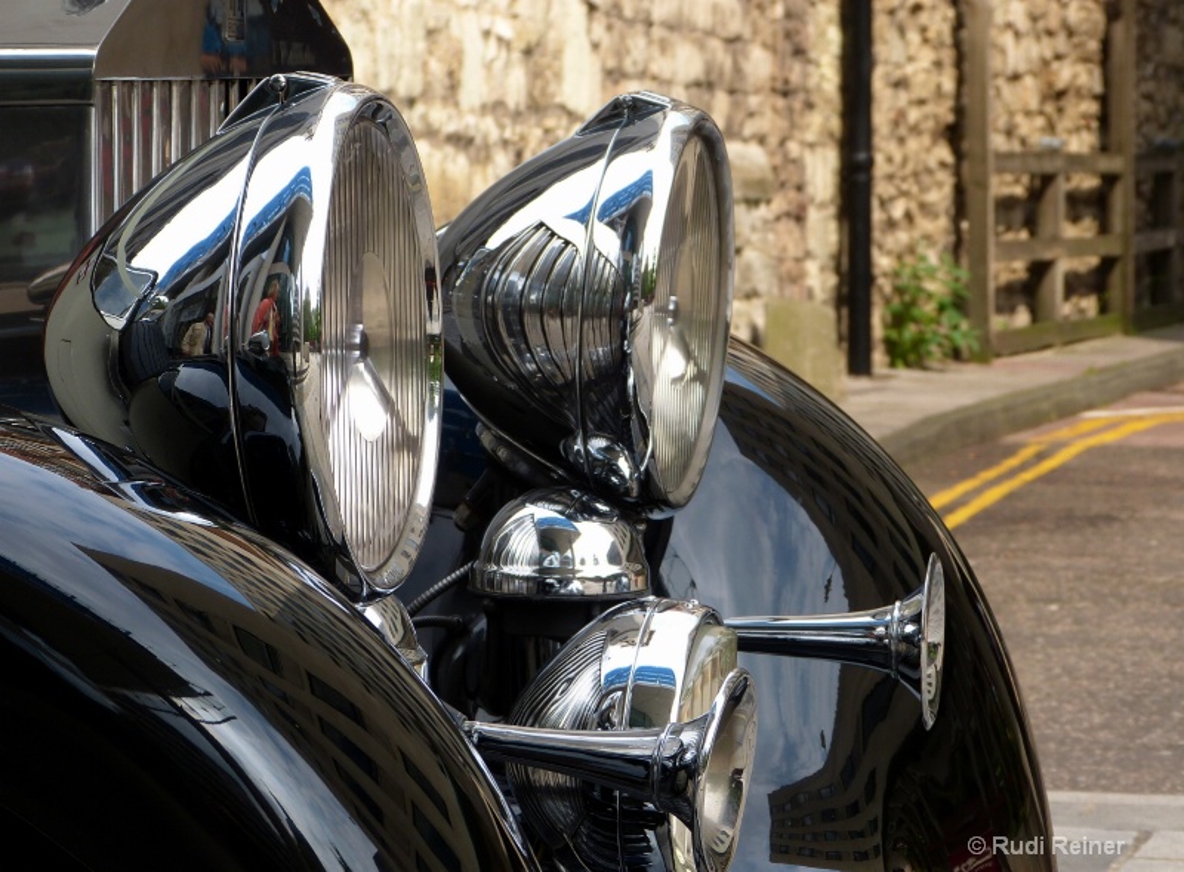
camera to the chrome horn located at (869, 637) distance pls about 184.6 centimetres
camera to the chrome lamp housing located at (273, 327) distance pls about 156.1 centimetres
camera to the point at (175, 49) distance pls about 197.5 centimetres
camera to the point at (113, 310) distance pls about 164.8 centimetres
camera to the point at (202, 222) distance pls about 162.3 centimetres
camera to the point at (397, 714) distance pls about 149.5 centimetres
